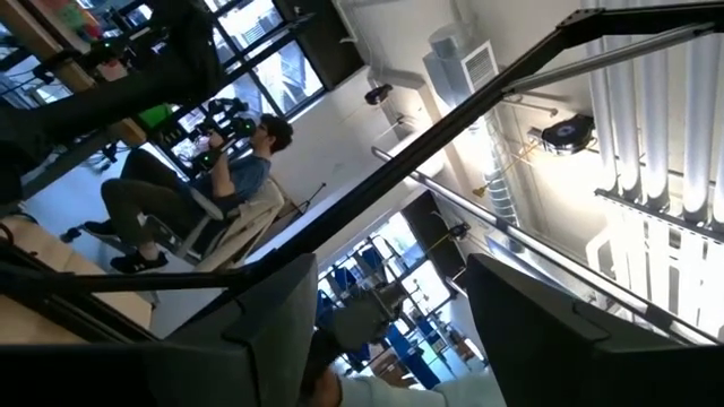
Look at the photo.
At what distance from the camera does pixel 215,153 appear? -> Around 2.09 m
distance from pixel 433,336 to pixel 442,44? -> Around 3.72 m
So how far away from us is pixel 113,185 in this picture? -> Around 1.94 m
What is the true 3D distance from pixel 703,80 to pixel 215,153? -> Around 2.25 m
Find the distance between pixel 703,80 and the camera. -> Around 1.37 m
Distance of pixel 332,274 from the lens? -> Around 4.88 m
